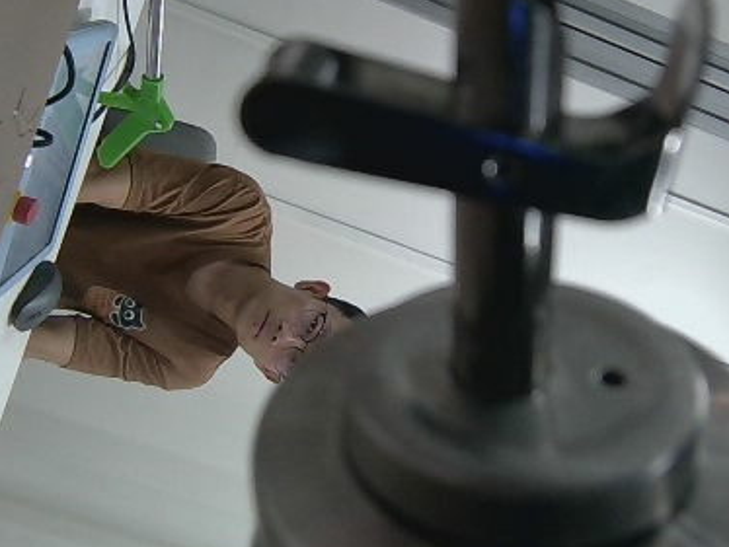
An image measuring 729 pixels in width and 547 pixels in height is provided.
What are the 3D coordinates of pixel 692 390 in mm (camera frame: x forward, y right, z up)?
(150, 55, -19)

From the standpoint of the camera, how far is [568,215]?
137 millimetres

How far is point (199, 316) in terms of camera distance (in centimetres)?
164.9

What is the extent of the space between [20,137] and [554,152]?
1.746ft

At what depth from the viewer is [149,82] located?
1049mm

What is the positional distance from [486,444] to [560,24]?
0.065 m

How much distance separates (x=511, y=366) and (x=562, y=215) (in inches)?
1.05

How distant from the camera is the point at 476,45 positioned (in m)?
0.129

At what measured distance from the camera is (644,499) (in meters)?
0.135

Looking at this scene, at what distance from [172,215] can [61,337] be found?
277 mm

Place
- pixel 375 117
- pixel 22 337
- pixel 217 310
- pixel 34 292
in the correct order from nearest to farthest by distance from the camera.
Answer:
1. pixel 375 117
2. pixel 34 292
3. pixel 22 337
4. pixel 217 310

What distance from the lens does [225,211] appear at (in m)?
1.601

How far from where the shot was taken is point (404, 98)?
12.9 centimetres

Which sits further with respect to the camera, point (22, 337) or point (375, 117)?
point (22, 337)

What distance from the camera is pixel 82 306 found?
1613 millimetres

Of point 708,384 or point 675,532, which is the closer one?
point 675,532

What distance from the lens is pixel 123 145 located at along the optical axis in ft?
3.684

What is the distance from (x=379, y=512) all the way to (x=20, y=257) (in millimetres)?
937

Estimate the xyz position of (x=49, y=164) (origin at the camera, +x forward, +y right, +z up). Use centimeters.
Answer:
(99.4, -34.3, 12.0)

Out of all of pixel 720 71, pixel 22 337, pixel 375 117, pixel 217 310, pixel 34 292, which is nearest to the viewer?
pixel 375 117

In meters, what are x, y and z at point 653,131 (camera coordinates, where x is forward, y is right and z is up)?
(0.138, 0.045, 0.022)

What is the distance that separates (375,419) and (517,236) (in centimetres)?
3.8

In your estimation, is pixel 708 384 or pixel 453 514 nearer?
pixel 453 514
